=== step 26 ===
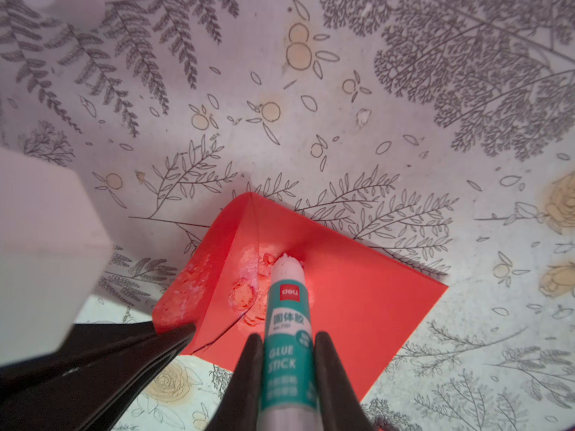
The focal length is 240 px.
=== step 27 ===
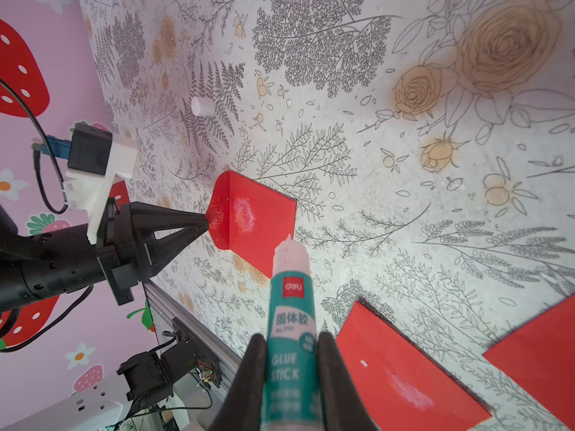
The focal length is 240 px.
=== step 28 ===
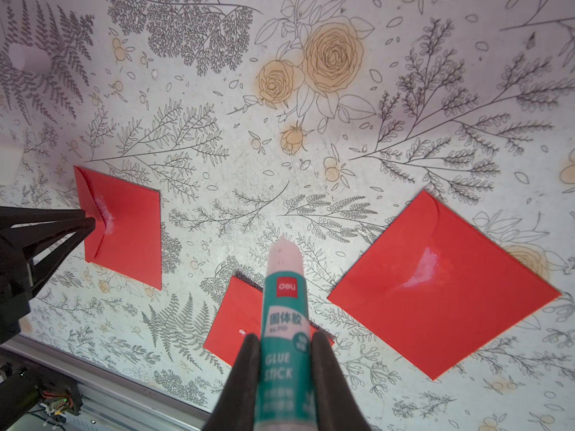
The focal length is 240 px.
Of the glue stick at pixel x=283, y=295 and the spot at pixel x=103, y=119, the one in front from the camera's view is the glue stick at pixel x=283, y=295.
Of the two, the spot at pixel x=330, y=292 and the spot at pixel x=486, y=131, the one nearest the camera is the spot at pixel x=486, y=131.
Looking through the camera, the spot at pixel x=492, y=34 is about 0.136 m away.
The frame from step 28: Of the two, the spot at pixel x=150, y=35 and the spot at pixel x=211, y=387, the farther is the spot at pixel x=211, y=387.
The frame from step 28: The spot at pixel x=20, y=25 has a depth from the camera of 0.225 m.
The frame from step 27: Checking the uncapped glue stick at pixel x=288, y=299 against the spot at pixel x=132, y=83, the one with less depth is the uncapped glue stick at pixel x=288, y=299.
